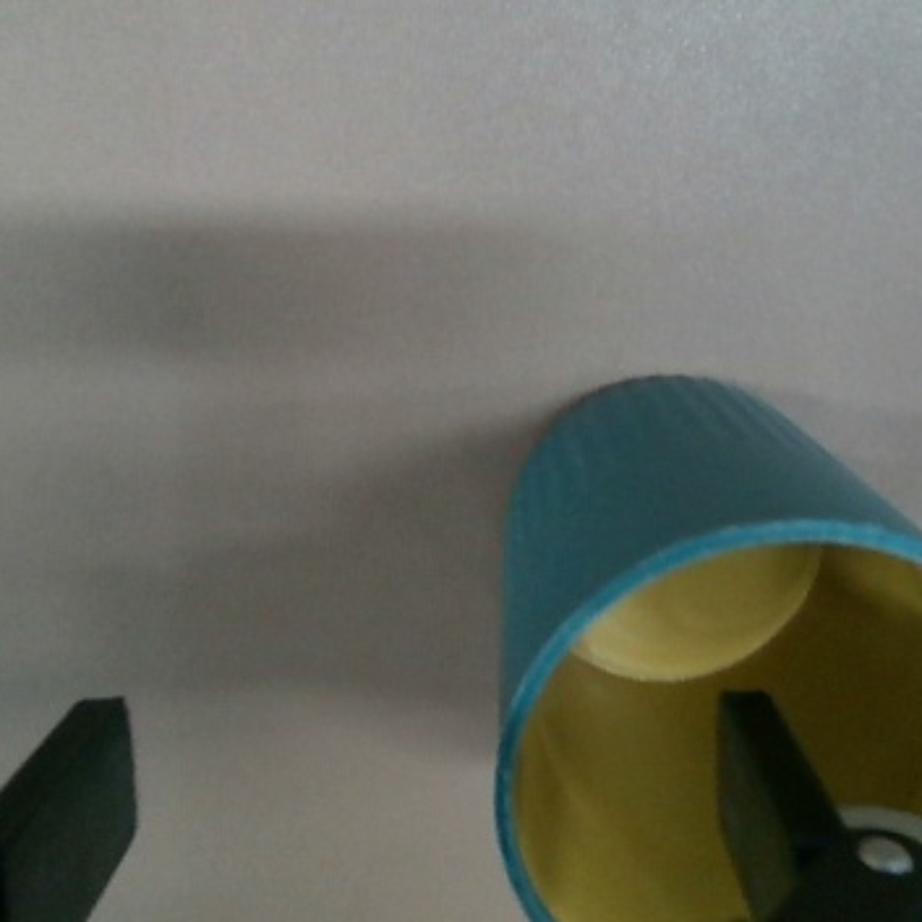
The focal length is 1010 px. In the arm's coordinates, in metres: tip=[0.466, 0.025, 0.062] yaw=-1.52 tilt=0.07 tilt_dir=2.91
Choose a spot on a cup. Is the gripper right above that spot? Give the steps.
Cup: at (774, 630)
Going straight down, the gripper lands at: (448, 551)
Error right in the image ≈ 0.074 m
Error up in the image ≈ -0.018 m
Image right, in the arm's axes = (cos(yaw), sin(yaw)) = (cos(-1.52), sin(-1.52)) = (0.051, -0.999)
Image up, in the arm's axes = (-sin(yaw), cos(yaw)) = (0.999, 0.051)
Move = error right · image right + error up · image up = 0.074 · (0.051, -0.999) + (-0.018) · (0.999, 0.051) = (-0.014, -0.075) m
Target = tip + move = (0.466, 0.025) + (-0.014, -0.075) = (0.452, -0.050) m
Length of the move = √((-0.014)² + (-0.075)²) = 0.076 m
Lined up (within 0.02 m)? 0.076 ≥ 0.02, so no
